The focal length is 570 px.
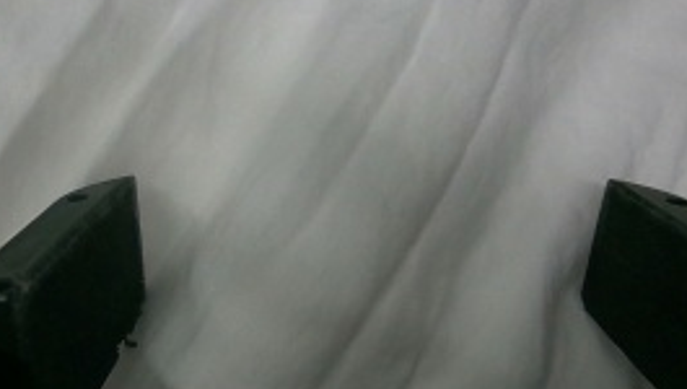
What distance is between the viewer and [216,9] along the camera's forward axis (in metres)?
0.151

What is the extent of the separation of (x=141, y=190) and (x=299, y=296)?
4.8 centimetres

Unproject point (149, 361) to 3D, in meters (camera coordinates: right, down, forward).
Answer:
(-0.038, 0.033, 0.109)

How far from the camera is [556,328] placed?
0.405 ft

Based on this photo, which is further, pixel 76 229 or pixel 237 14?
pixel 237 14

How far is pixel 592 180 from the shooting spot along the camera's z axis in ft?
0.451

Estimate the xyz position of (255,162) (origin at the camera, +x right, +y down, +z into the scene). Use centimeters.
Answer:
(-2.2, -0.8, 13.7)

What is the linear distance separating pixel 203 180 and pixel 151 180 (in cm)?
1.4

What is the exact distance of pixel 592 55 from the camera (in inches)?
5.87

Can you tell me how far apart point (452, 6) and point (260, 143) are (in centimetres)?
6.3

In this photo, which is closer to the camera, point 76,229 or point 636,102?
point 76,229

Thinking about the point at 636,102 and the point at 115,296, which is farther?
the point at 636,102

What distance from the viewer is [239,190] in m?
0.134

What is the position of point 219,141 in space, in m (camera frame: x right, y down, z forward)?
(-0.031, -0.013, 0.140)

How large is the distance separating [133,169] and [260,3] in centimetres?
5.6

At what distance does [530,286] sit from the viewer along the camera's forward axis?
128mm

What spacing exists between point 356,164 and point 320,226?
18 millimetres

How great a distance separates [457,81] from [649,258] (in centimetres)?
6.8

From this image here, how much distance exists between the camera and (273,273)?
127 millimetres

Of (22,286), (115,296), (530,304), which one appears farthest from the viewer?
(530,304)

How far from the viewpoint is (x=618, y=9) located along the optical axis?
0.154 m

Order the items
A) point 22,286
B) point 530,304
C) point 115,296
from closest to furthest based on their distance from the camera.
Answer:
1. point 22,286
2. point 115,296
3. point 530,304

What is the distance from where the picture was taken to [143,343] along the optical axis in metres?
0.110
